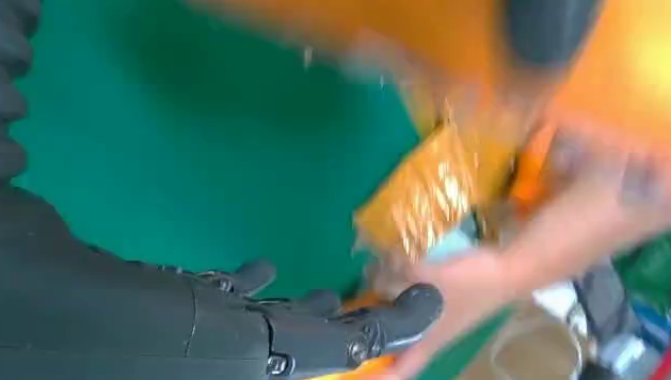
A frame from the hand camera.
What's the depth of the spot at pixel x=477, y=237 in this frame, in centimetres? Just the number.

55.1

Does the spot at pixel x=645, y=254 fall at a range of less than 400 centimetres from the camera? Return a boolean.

true

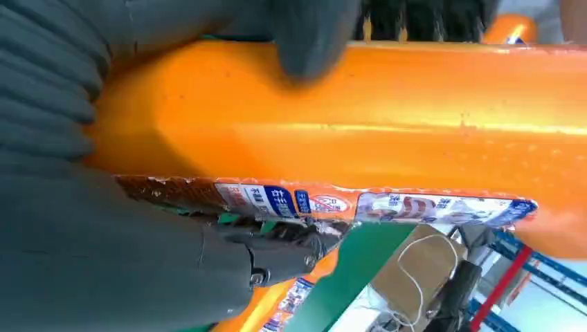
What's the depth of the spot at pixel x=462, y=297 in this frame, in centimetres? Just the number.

66.9

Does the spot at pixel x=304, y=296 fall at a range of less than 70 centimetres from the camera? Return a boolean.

true

